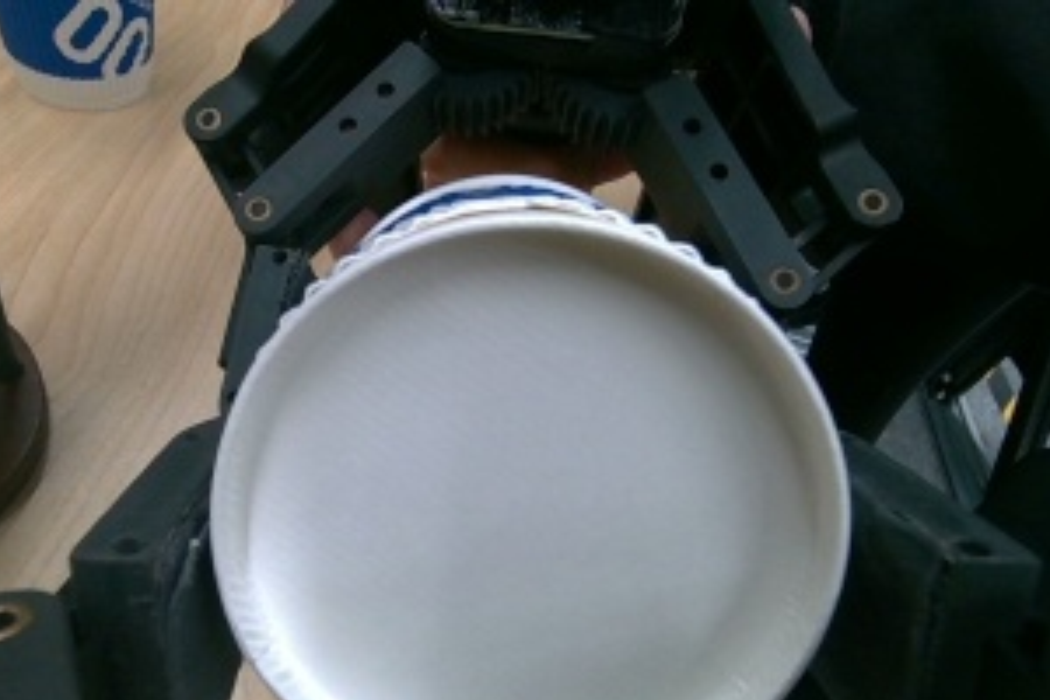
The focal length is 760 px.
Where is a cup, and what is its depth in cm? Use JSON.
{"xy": [78, 43], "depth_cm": 30.6}
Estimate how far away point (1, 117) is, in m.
0.317
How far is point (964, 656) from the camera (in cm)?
6.7
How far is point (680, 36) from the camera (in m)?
0.142
